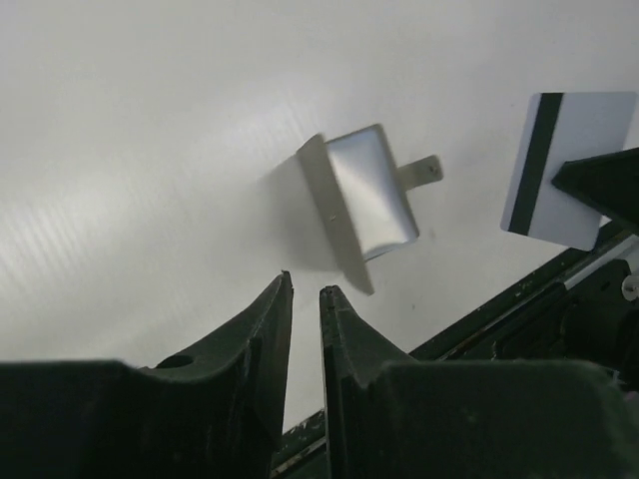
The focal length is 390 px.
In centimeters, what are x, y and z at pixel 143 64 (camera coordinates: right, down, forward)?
(-12.3, -12.4, 26.7)

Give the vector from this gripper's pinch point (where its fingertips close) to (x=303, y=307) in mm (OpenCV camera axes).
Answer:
(-9, 32, 164)

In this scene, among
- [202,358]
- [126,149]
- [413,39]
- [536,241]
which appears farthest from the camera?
[536,241]

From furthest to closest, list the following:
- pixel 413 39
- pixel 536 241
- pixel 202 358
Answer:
pixel 536 241 → pixel 413 39 → pixel 202 358

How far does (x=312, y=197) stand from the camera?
0.31m

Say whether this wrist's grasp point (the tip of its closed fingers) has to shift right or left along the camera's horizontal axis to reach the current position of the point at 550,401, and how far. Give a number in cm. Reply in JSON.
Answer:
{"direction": "right", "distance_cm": 2.5}

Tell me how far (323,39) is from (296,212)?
0.14 metres

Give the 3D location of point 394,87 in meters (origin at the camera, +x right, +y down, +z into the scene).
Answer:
(0.063, -0.135, 0.334)

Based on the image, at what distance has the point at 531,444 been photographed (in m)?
0.03

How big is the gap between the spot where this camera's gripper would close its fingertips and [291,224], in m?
0.16

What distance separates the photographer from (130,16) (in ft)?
0.86

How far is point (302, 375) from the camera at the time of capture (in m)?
0.32

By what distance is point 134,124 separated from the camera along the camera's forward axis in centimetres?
26.7

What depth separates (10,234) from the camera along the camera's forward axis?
0.803ft

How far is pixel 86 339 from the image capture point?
0.26 m

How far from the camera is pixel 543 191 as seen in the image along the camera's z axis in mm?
230

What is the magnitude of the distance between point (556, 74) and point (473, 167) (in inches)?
5.78

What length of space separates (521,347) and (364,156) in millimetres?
246

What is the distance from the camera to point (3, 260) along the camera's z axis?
0.24 m

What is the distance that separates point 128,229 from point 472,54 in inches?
13.16

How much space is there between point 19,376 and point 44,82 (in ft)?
0.94

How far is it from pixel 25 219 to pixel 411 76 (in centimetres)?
31.3

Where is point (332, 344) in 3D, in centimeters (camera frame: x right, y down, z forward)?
(0.2, 2.2, 8.8)

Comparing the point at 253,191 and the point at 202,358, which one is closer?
the point at 202,358

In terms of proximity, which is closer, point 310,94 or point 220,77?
point 220,77

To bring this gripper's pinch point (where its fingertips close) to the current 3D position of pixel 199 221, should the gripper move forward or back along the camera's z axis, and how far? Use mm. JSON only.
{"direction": "forward", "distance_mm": 135}

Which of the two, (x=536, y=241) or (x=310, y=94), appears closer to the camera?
(x=310, y=94)
